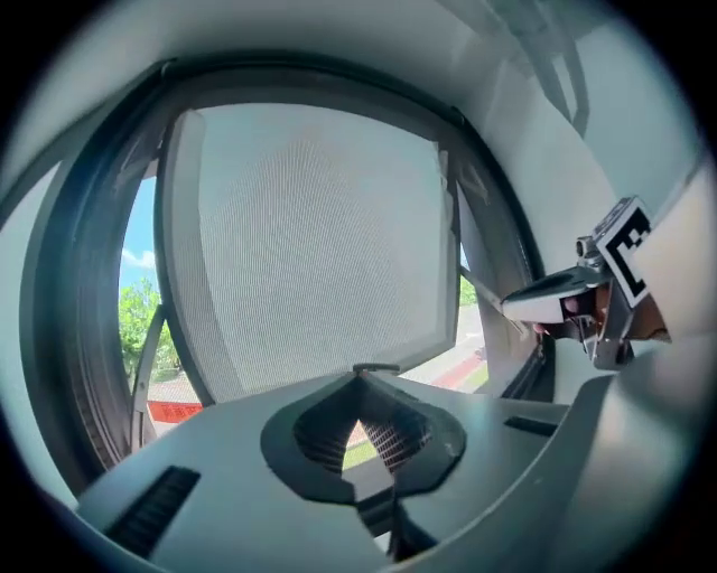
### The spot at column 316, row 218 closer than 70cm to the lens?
Yes

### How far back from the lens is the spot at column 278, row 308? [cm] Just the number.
34.8

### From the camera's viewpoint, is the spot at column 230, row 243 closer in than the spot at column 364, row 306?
Yes

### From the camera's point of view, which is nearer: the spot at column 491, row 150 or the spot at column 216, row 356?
spot at column 216, row 356

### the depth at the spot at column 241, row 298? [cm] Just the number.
31.2

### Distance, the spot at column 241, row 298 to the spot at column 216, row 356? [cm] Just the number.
15.3

